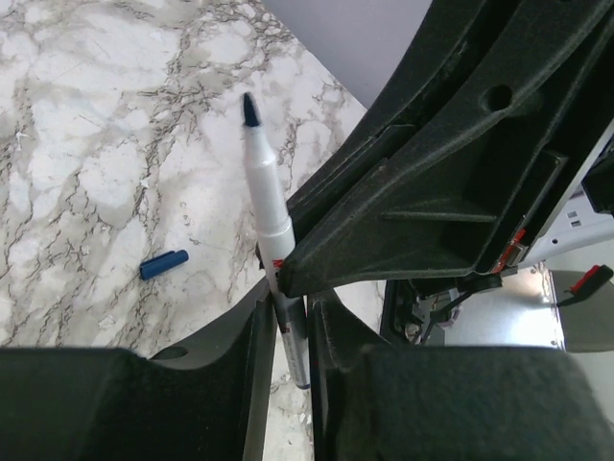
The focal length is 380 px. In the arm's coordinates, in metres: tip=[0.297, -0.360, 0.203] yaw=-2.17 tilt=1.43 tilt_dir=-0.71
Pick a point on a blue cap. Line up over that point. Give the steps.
Blue cap: at (164, 264)
Going straight down, the gripper lands at: (292, 282)
Gap right in the picture ~ 0.000 m
Gap up in the picture ~ 0.071 m
Picture right, in the arm's axes = (cos(yaw), sin(yaw)) = (cos(-2.17), sin(-2.17)) = (-0.564, -0.826)
Picture up, in the arm's axes = (-sin(yaw), cos(yaw)) = (0.826, -0.564)
Move = gap right * picture right + gap up * picture up = 0.000 * (-0.564, -0.826) + 0.071 * (0.826, -0.564) = (0.059, -0.040) m
New position = tip + move = (0.297, -0.360) + (0.059, -0.040) = (0.356, -0.400) m
Length of the move = sqrt(0.059**2 + (-0.040)**2) = 0.071 m
Already lined up (within 0.02 m)? 0.071 >= 0.02, so no
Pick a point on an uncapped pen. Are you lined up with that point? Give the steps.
Uncapped pen: at (264, 182)
Going straight down, the gripper lands at: (292, 282)
Gap right in the picture ~ -0.044 m
Gap up in the picture ~ -0.002 m
Picture right, in the arm's axes = (cos(yaw), sin(yaw)) = (cos(-2.17), sin(-2.17)) = (-0.564, -0.826)
Picture up, in the arm's axes = (-sin(yaw), cos(yaw)) = (0.826, -0.564)
Move = gap right * picture right + gap up * picture up = -0.044 * (-0.564, -0.826) + (-0.002) * (0.826, -0.564) = (0.023, 0.037) m
New position = tip + move = (0.297, -0.360) + (0.023, 0.037) = (0.320, -0.323) m
Length of the move = sqrt(0.023**2 + 0.037**2) = 0.044 m
Lined up (within 0.02 m)? 0.044 >= 0.02, so no
